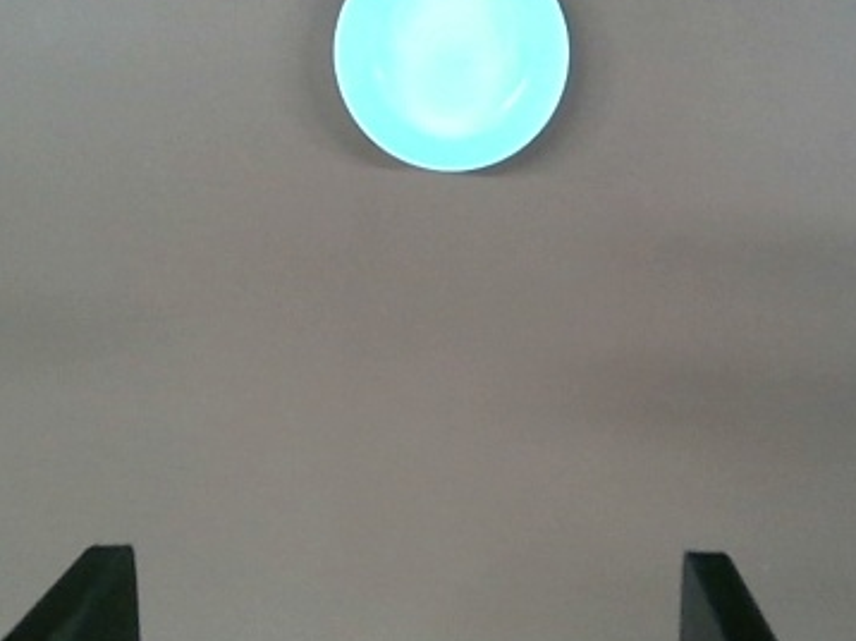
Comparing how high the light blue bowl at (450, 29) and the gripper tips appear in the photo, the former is higher.
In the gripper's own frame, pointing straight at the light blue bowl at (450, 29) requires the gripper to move up.
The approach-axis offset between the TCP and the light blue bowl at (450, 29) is 358 mm.
